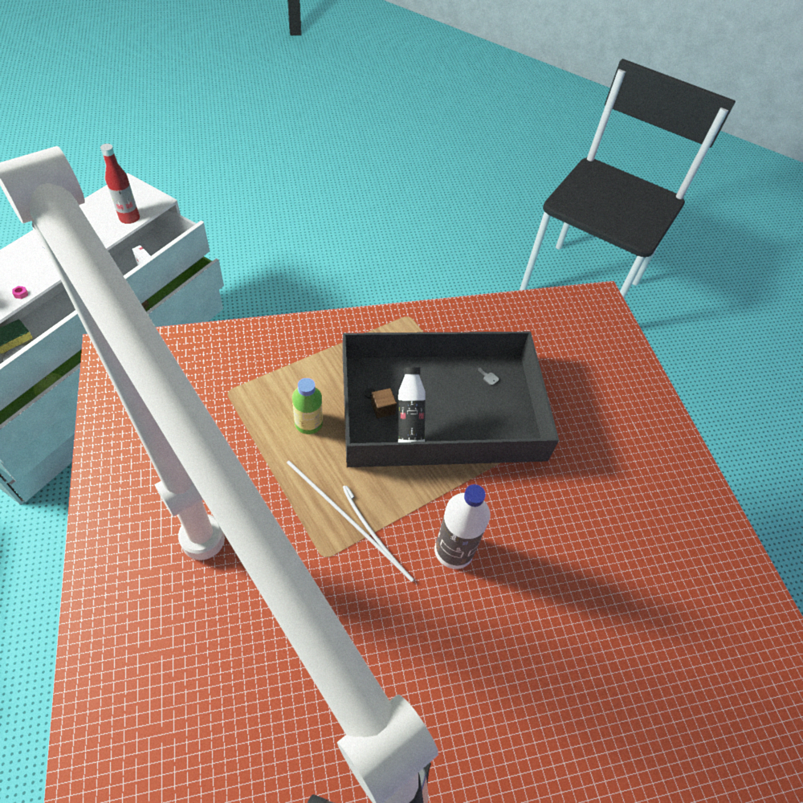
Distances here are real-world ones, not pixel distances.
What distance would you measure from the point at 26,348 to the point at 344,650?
4.807 ft

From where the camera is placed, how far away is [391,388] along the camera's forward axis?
1.28 m

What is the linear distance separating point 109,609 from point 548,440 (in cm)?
77.5

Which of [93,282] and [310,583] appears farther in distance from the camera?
[93,282]

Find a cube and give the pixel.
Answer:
(383,403)

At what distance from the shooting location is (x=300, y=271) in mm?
2745

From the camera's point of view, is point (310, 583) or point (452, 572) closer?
point (310, 583)

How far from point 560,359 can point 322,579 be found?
2.237ft

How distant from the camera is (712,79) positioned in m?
3.53

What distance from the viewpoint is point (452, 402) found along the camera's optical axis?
127.5 centimetres

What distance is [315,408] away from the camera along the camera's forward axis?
3.775 feet

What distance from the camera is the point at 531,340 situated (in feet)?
4.24

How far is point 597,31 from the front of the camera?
3.69 metres

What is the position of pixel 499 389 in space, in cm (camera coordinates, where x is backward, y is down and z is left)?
(-130.4, -2.5, -19.9)

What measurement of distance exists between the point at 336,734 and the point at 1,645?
1.36 m

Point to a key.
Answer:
[489, 377]

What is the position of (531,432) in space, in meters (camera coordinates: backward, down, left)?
(-1.249, 0.060, -0.253)

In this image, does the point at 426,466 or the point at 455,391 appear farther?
the point at 455,391

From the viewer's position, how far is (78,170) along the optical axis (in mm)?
3017
